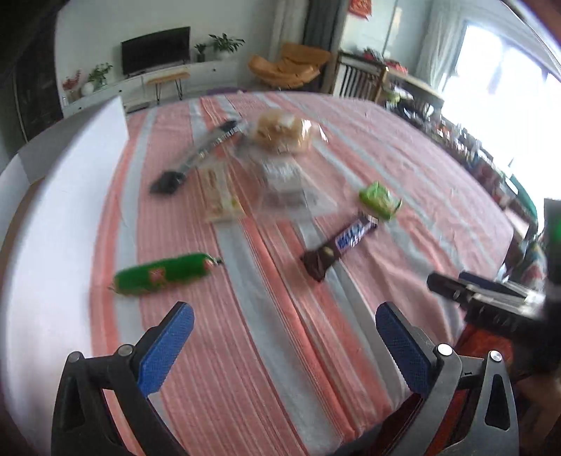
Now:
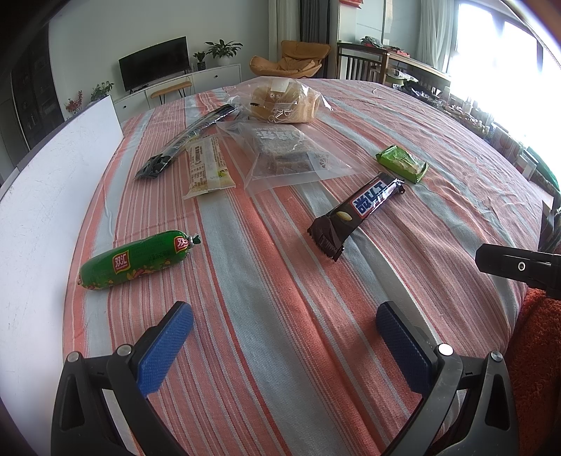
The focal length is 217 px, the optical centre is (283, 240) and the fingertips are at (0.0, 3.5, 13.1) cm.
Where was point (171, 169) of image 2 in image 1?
[185, 187]
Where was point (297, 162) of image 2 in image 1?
[295, 199]
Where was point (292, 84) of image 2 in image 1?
[297, 121]
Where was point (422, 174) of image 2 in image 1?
[395, 211]
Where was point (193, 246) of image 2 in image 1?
[216, 265]
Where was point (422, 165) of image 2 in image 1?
[397, 203]
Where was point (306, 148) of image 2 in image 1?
[303, 186]
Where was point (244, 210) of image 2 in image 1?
[253, 238]
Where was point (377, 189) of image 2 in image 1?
[355, 229]
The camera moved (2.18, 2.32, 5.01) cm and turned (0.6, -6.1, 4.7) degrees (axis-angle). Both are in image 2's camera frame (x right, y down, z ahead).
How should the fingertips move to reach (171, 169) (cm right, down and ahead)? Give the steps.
Match in image 1: (185, 187)
Lens distortion: too large to triangulate
Depth by eye: about 20.3 cm
Right of the camera: about -12.0 cm
Down from the camera: about -7.7 cm
Offset = (right, down, depth) - fingertips = (-12.0, -7.7, 20.3) - (0.0, 3.5, 13.1) = (-12.0, -11.2, 7.2) cm
If I closed now, would that point be between the fingertips? no
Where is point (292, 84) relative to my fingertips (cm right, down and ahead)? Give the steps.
Match in image 1: (297, 121)
Lens distortion: too large to triangulate
Depth by eye: about 20.3 cm
Right of the camera: about 1.1 cm
Down from the camera: about -18.0 cm
Offset = (right, down, depth) - fingertips = (1.1, -18.0, 20.3) - (0.0, 3.5, 13.1) = (1.1, -21.5, 7.2) cm
If I closed now, would that point be between the fingertips? no
